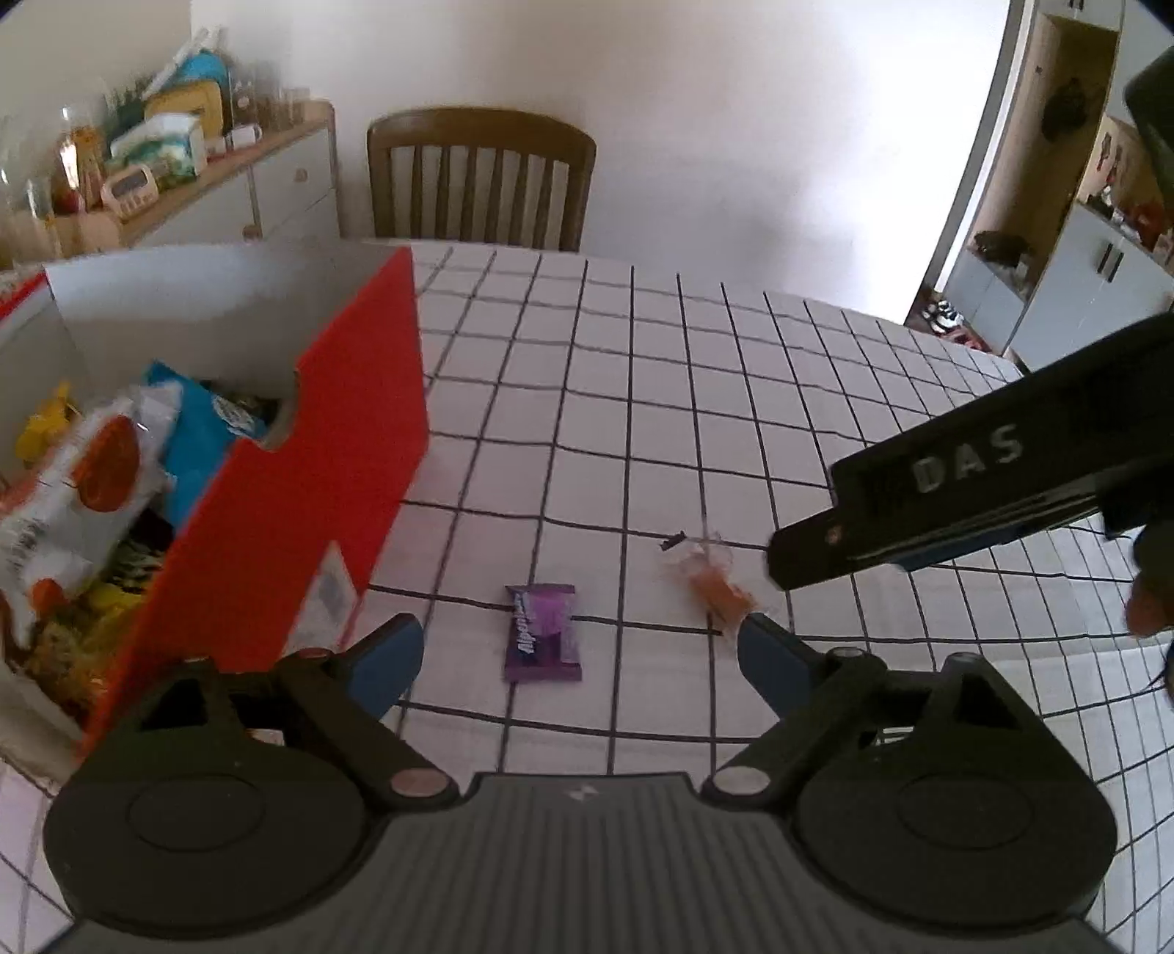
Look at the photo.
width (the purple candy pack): 0.024 m
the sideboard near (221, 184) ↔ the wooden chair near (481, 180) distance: 0.479 m
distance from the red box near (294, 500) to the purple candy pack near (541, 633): 0.098 m
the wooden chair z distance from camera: 0.874 m
